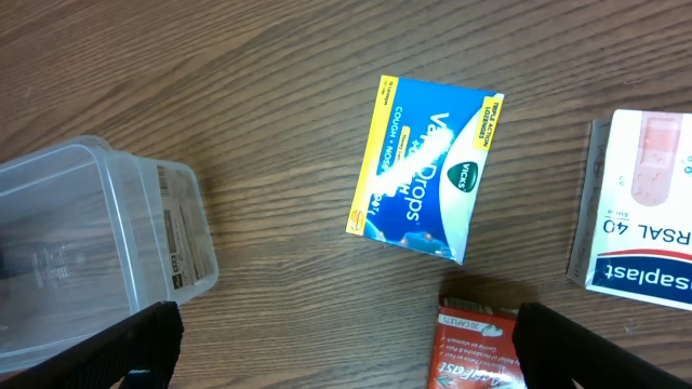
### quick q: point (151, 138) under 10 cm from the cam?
No

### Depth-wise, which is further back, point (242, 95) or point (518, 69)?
Point (242, 95)

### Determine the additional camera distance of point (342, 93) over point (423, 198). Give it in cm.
4.4 cm

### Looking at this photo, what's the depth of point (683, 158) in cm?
19.1 cm

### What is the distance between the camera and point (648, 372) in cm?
5.8 cm

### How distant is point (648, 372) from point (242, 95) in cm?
29.7 cm

